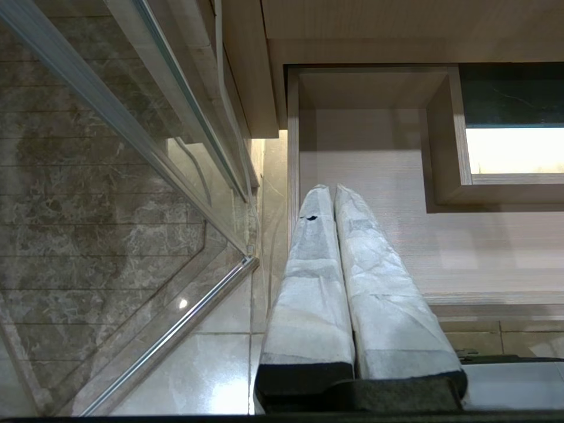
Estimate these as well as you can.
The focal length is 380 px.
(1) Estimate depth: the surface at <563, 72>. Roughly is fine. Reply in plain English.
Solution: The surface at <563, 72> sits about 0.76 m away.
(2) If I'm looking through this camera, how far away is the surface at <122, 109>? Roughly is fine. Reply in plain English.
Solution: 0.29 m, roughly.
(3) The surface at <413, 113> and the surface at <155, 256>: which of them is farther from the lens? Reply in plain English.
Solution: The surface at <155, 256>.
